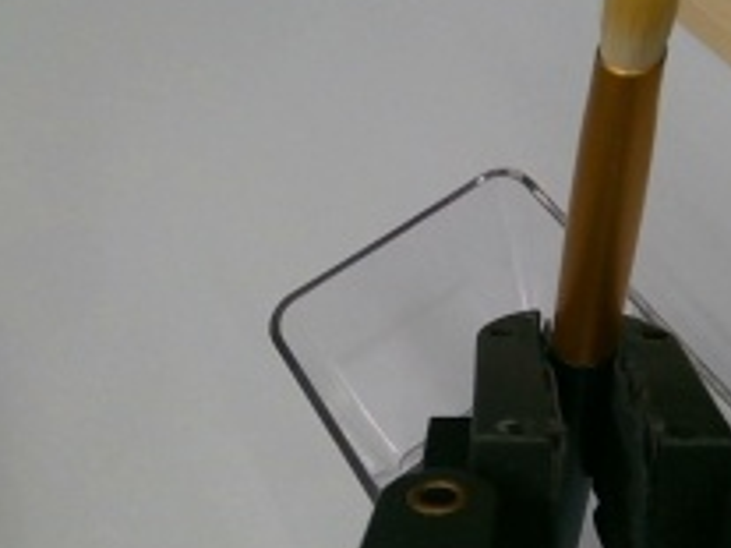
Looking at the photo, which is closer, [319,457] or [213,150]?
[319,457]

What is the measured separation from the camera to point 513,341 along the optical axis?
0.324ft

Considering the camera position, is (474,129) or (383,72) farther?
(383,72)

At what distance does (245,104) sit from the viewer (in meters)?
0.341

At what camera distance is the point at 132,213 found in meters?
0.325

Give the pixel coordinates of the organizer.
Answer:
[347,362]

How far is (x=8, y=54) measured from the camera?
1.300 feet

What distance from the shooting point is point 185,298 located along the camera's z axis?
29.7cm

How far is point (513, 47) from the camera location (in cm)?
31.9

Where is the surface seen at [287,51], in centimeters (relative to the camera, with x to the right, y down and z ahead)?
(-3.2, -9.7, 35.2)

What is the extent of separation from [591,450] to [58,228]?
0.285 metres

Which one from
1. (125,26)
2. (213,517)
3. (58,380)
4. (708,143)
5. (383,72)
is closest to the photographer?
(213,517)

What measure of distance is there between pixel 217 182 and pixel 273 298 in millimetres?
64

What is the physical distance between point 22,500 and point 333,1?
23.9cm

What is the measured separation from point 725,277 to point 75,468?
227 millimetres

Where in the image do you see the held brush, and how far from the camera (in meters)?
(612, 178), 0.082 meters

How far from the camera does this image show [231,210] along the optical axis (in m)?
0.313

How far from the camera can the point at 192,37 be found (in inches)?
14.63

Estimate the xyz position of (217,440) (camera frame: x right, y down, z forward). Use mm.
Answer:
(-48, 55, 262)
